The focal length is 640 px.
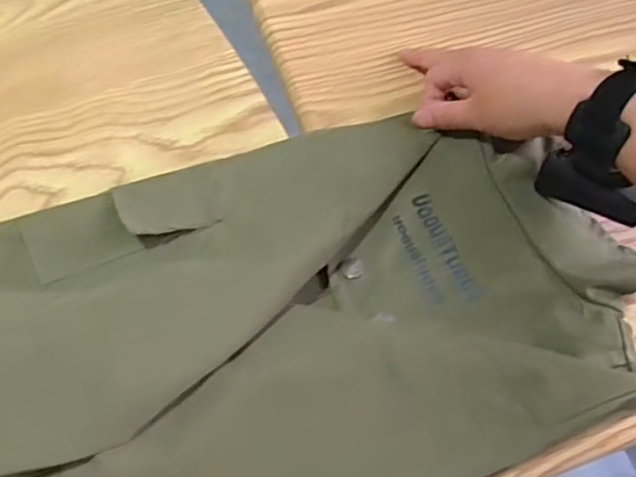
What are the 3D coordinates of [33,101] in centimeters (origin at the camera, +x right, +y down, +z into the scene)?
(-21.1, -10.1, 46.4)

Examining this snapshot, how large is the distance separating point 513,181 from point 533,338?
112 millimetres

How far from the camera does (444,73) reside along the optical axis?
46.2cm

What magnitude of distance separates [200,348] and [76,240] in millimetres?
105

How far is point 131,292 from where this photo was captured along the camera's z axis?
1.205 feet

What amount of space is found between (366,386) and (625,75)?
231 mm

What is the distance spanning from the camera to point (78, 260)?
37.8 cm

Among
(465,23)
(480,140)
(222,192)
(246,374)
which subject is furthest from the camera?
(465,23)

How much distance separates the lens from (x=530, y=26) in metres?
0.56

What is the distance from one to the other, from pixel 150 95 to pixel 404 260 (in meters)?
0.23

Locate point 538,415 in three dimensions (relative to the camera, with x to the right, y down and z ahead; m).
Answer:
(0.123, 0.100, 0.362)

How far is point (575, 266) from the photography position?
1.347ft

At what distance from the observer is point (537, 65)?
0.39 metres

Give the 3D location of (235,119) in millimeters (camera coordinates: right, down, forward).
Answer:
(-63, -91, 480)

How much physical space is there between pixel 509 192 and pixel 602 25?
0.22 m

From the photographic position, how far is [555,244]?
0.42m

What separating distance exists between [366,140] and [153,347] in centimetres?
19.8

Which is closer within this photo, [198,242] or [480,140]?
[198,242]

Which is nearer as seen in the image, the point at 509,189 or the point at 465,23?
the point at 509,189

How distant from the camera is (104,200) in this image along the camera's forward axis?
396mm

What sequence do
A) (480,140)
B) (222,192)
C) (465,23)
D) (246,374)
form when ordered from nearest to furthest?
(246,374), (222,192), (480,140), (465,23)

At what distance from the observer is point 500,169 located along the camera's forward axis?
17.24 inches

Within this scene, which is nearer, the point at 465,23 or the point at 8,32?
the point at 8,32
